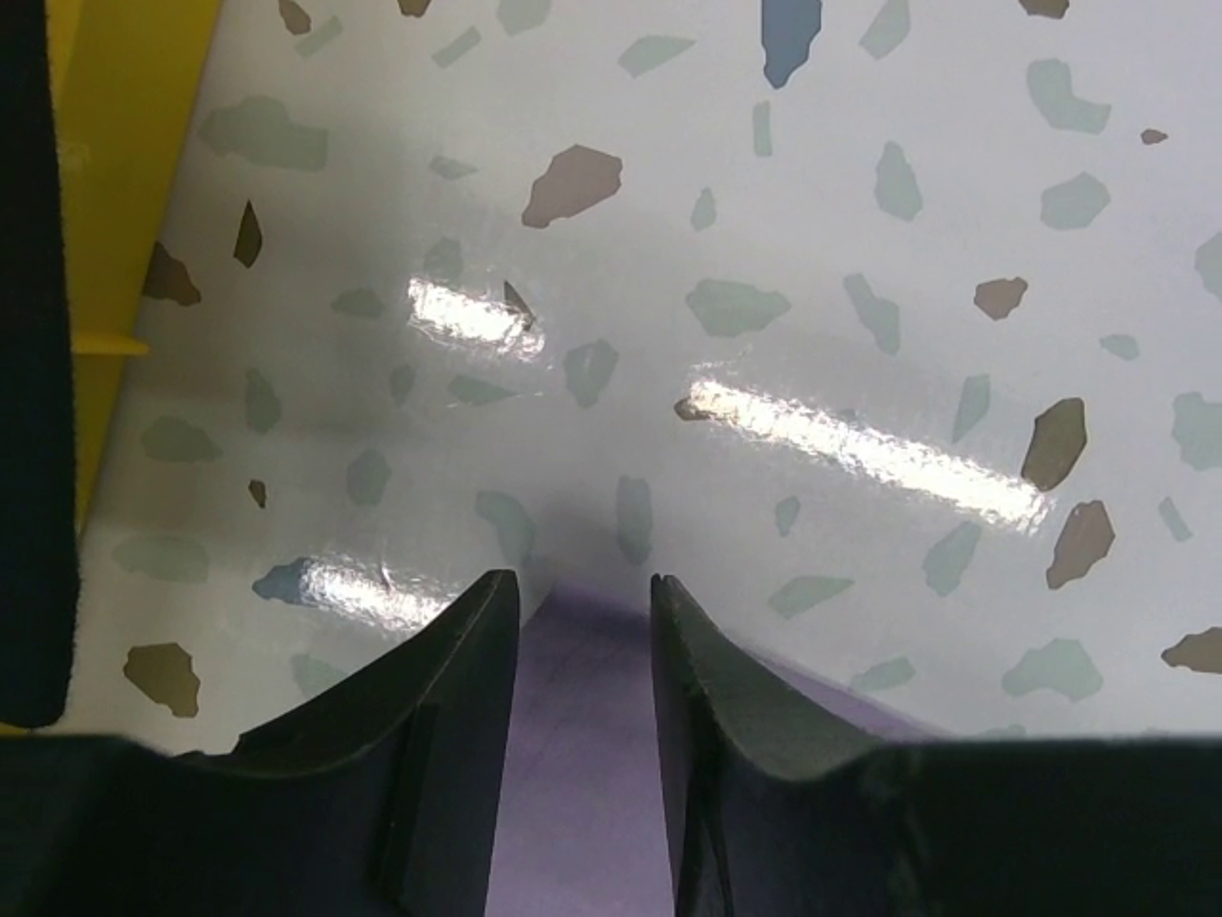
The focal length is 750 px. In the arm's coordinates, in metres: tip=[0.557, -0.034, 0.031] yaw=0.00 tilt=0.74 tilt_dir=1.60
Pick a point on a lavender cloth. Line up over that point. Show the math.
Lavender cloth: at (579, 851)
Going straight down, the gripper lands at: (586, 570)
Error right in the image ≈ -0.002 m
Error up in the image ≈ -0.067 m
Image right, in the arm's axes = (cos(yaw), sin(yaw)) = (cos(0.00), sin(0.00)) = (1.000, 0.000)
Image up, in the arm's axes = (-sin(yaw), cos(yaw)) = (0.000, 1.000)
Move = error right × image right + error up × image up = -0.002 × (1.000, 0.000) + (-0.067) × (0.000, 1.000) = (-0.002, -0.067) m
Target = tip + move = (0.557, -0.034) + (-0.002, -0.067) = (0.555, -0.101) m
Length of the move = √((-0.002)² + (-0.067)²) = 0.067 m
Lined up already (within 0.02 m)? 0.067 ≥ 0.02, so no
